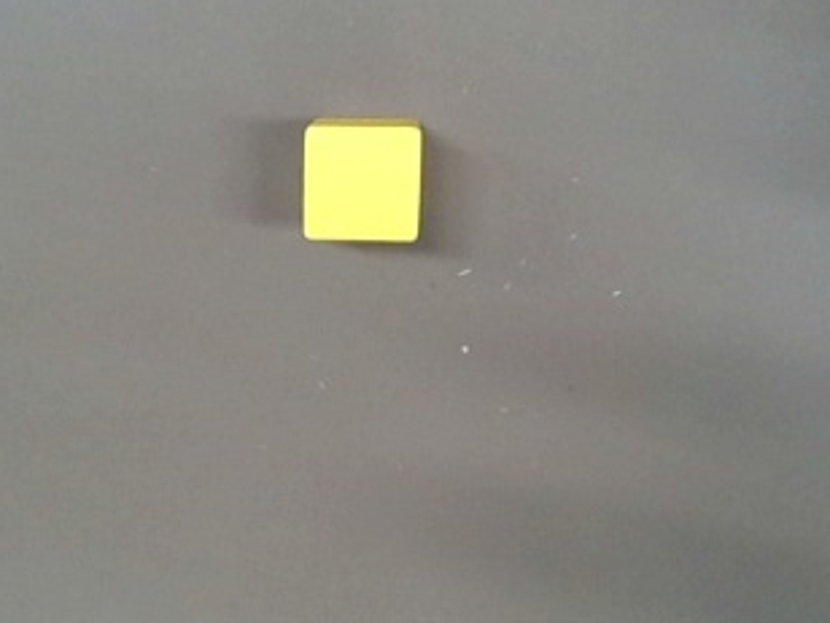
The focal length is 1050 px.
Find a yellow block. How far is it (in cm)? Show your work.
Position in the image: (359, 163)
Edge pixels: (363, 120), (363, 241)
Size in pixels = 241 - 120 = 121 px
Real size ≈ 5.2 cm
Depth = focal length · real size / size in pixels = 1050 · 5.2 / 121 = 45.1 cm
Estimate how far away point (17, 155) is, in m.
0.507
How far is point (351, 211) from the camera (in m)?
0.456
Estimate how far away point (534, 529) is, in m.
0.536
